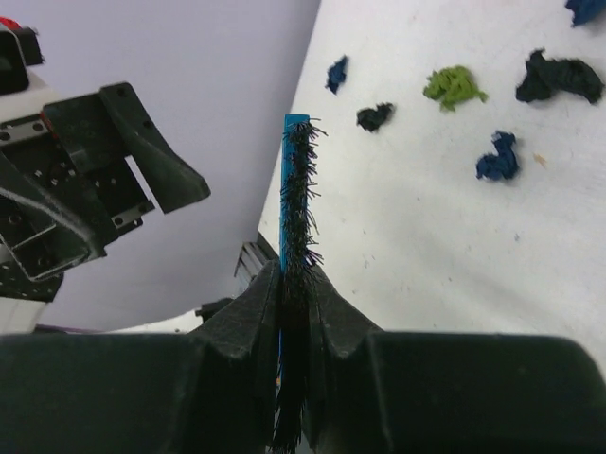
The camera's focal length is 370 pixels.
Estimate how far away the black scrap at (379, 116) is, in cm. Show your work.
Real size ≈ 4.9 cm
Opposite edges: (357, 123), (392, 113)
Size in pixels = √((392 - 357)² + (123 - 113)²) = 36 px
Distance from the camera = focal length · real size / size in pixels = 370 · 4.9 / 36 = 50.4 cm
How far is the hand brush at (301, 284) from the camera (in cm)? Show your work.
Real size ≈ 1.1 cm
Opposite edges: (280, 283), (313, 285)
Size in pixels = √((313 - 280)² + (285 - 283)²) = 33 px
Distance from the camera = focal length · real size / size in pixels = 370 · 1.1 / 33 = 12.3 cm
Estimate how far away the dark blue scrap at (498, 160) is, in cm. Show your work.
Real size ≈ 4.3 cm
Opposite edges: (498, 131), (498, 180)
Size in pixels = 180 - 131 = 49 px
Distance from the camera = focal length · real size / size in pixels = 370 · 4.3 / 49 = 32.5 cm
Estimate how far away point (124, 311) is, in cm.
81.0
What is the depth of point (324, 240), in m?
0.577
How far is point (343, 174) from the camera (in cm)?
55.5
